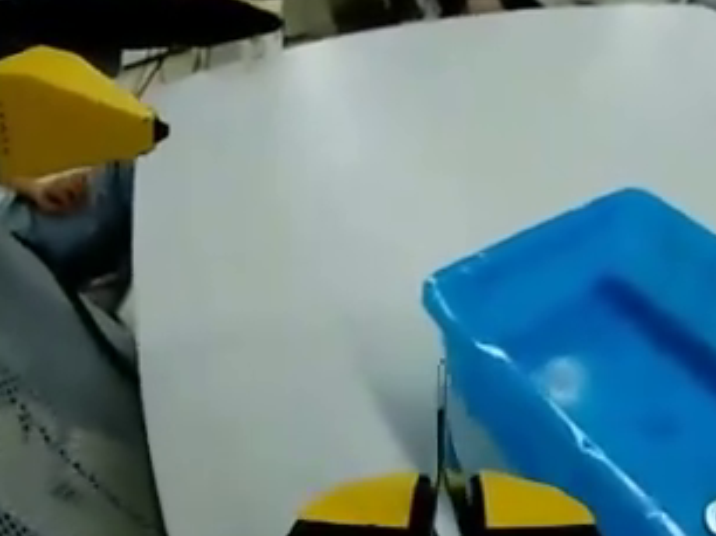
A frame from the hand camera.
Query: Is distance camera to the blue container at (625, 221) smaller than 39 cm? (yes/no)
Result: yes
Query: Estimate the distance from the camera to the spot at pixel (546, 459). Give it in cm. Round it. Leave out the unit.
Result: 14
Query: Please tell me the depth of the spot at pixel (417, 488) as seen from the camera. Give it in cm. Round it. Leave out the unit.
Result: 9
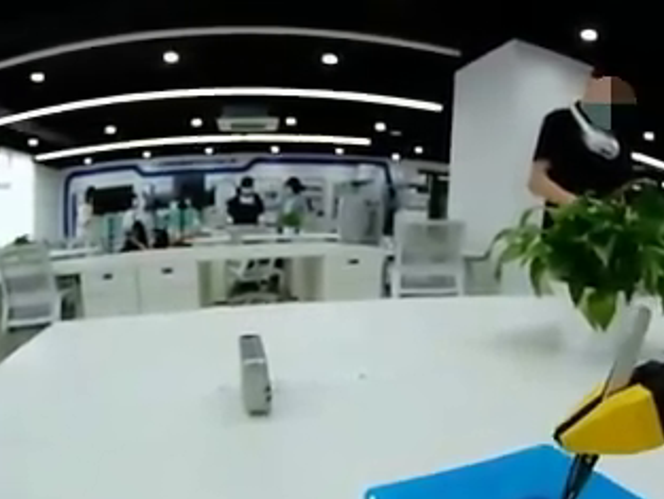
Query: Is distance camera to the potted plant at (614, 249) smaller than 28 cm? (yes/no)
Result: no
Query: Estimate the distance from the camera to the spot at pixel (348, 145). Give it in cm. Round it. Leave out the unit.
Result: 558
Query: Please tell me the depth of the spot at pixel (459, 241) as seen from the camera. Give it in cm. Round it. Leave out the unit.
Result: 319
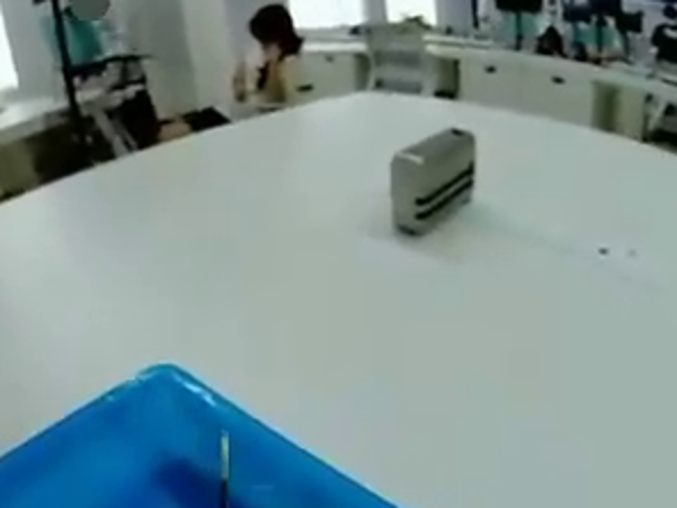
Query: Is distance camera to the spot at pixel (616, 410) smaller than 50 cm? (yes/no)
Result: yes
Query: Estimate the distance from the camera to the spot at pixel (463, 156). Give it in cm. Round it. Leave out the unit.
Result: 42
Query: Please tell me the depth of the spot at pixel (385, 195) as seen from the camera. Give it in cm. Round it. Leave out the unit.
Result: 49
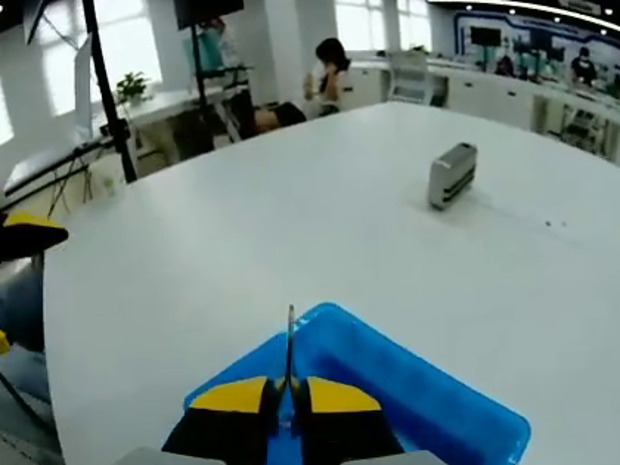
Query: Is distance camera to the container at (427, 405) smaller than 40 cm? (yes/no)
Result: yes
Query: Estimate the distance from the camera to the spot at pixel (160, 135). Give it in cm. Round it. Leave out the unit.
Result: 269
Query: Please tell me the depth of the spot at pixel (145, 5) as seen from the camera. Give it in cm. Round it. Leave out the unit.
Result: 280
